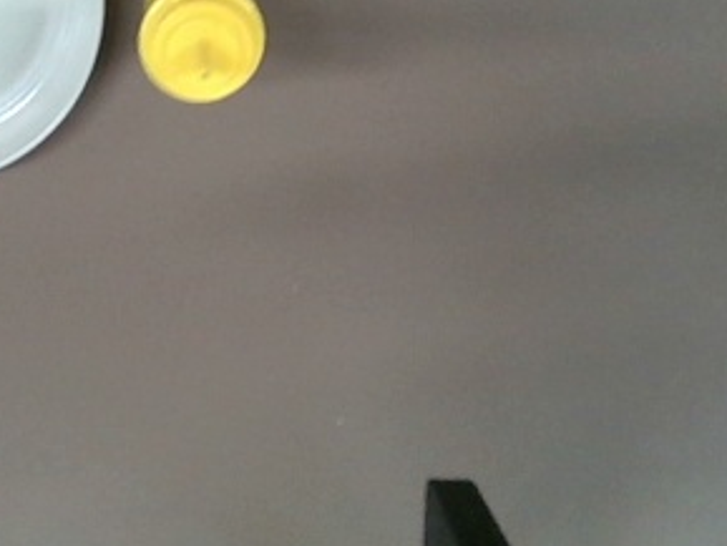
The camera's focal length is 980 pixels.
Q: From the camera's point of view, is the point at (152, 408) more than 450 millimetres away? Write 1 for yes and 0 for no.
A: 1
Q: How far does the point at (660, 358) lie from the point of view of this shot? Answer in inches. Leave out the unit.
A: 25.3
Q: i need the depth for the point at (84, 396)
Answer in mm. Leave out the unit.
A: 582
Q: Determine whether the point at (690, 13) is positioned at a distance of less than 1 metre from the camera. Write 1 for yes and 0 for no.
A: 1
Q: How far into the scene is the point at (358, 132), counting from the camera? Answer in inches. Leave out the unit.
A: 21.2
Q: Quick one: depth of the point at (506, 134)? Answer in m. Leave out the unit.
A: 0.556
